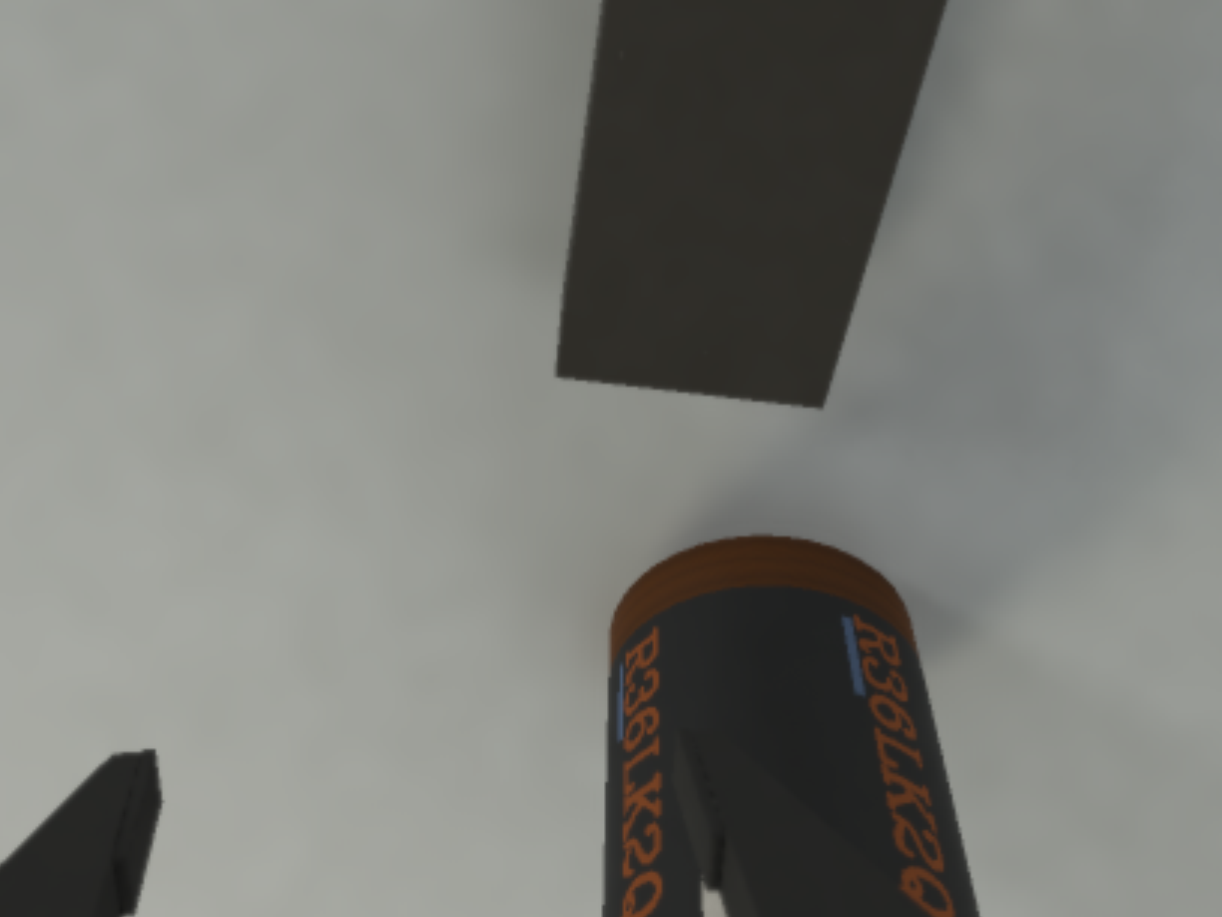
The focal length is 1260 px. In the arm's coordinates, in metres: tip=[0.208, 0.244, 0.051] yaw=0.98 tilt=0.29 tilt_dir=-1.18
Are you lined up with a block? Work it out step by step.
Block: at (771, 16)
Going straight down, the gripper lands at: (494, 307)
Gap right in the image ~ 0.040 m
Gap up in the image ~ 0.068 m
Image right, in the arm's axes = (cos(yaw), sin(yaw)) = (cos(0.98), sin(0.98)) = (0.557, 0.830)
Image up, in the arm's axes = (-sin(yaw), cos(yaw)) = (-0.830, 0.557)
Move = gap right * image right + gap up * image up = 0.040 * (0.557, 0.830) + 0.068 * (-0.830, 0.557) = (-0.034, 0.071) m
New position = tip + move = (0.208, 0.244) + (-0.034, 0.071) = (0.174, 0.315) m
Length of the move = sqrt((-0.034)**2 + 0.071**2) = 0.079 m
Lined up (within 0.02 m)? 0.079 >= 0.02, so no
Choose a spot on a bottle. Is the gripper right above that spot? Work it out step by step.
Bottle: at (801, 711)
Going straight down, the gripper lands at: (494, 307)
Gap right in the image ~ 0.061 m
Gap up in the image ~ -0.054 m
Image right, in the arm's axes = (cos(yaw), sin(yaw)) = (cos(0.98), sin(0.98)) = (0.557, 0.830)
Image up, in the arm's axes = (-sin(yaw), cos(yaw)) = (-0.830, 0.557)
Move = gap right * image right + gap up * image up = 0.061 * (0.557, 0.830) + (-0.054) * (-0.830, 0.557) = (0.079, 0.021) m
New position = tip + move = (0.208, 0.244) + (0.079, 0.021) = (0.287, 0.265) m
Length of the move = sqrt(0.079**2 + 0.021**2) = 0.082 m
Lined up (within 0.02 m)? 0.082 >= 0.02, so no
